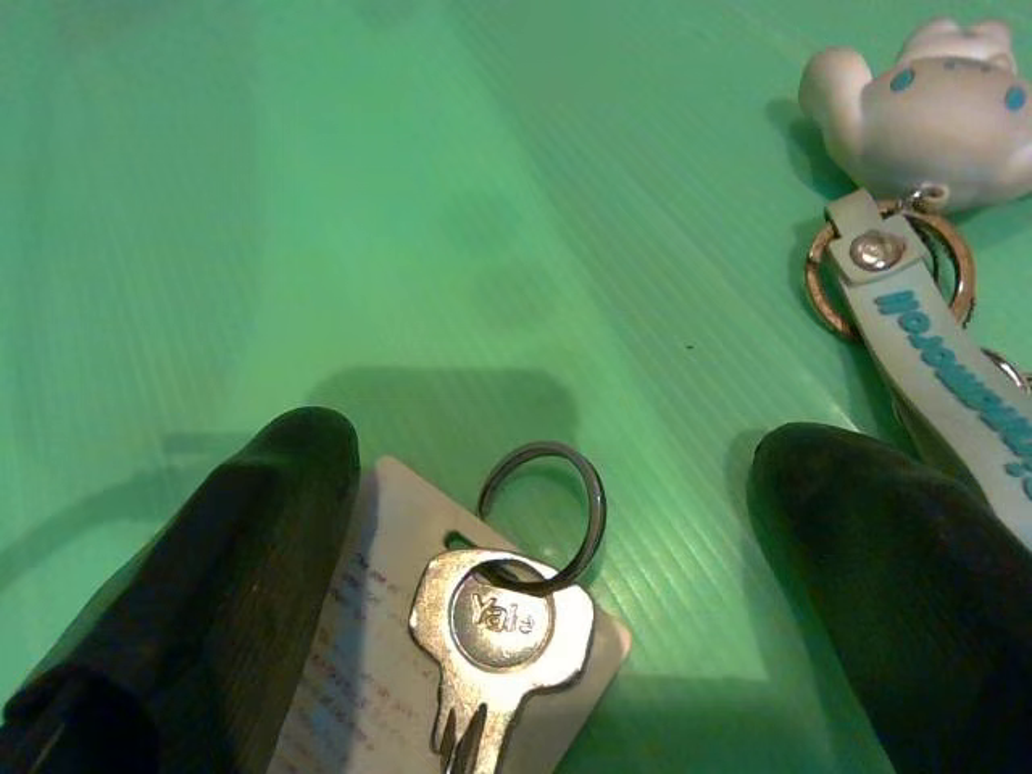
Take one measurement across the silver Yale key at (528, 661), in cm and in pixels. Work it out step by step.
Physical span ≈ 2.0 cm
Edges: (437, 661), (584, 661)
Span in pixels = 584 − 437 = 147 px
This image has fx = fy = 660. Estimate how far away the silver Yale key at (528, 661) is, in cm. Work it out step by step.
Depth = focal length × physical span ÷ span in pixels = 660 × 2.0 ÷ 147 = 9.0 cm
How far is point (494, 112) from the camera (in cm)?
15.2
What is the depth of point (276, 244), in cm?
13.9
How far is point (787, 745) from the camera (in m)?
0.087
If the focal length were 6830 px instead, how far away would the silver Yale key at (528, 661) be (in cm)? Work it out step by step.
Depth = focal length × physical span ÷ span in pixels = 6830 × 2.0 ÷ 147 = 92.9 cm
